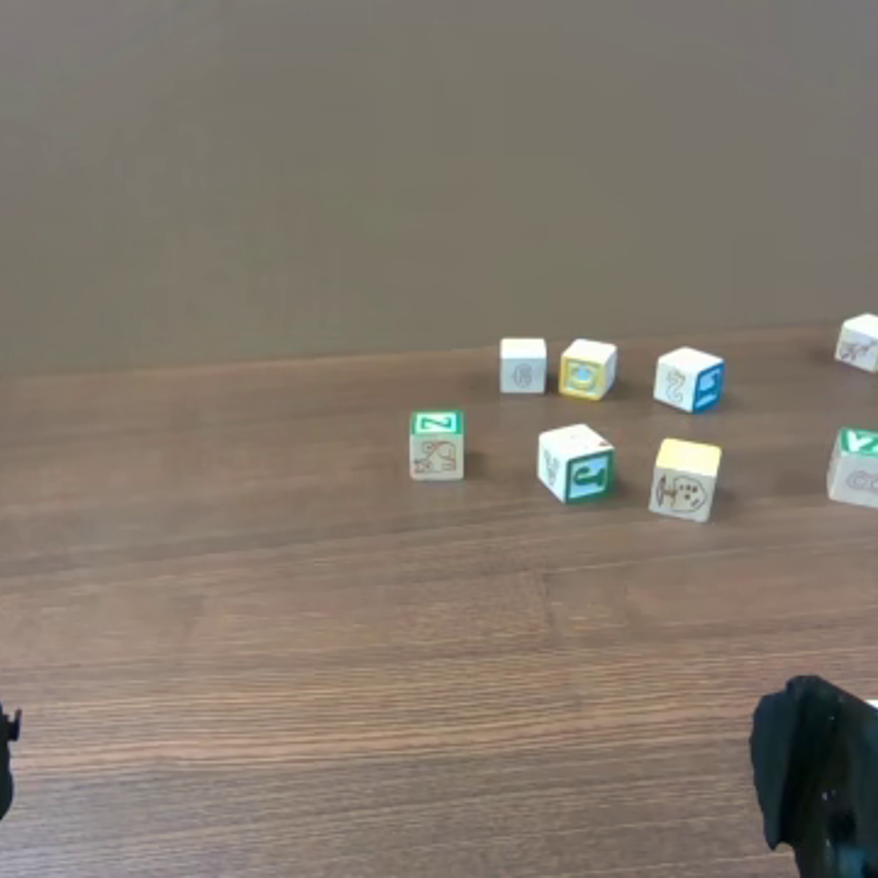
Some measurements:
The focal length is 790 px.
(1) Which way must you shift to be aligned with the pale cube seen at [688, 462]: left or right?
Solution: Right
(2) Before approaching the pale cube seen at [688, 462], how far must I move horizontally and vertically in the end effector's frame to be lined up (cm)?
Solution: 15.3 cm right and 11.7 cm down
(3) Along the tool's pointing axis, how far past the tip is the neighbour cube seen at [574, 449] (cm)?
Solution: 31.1 cm
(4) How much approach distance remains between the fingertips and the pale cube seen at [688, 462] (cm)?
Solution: 29.2 cm
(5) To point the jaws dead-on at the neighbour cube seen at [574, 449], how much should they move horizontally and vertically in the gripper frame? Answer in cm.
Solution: 9.8 cm right and 12.0 cm down
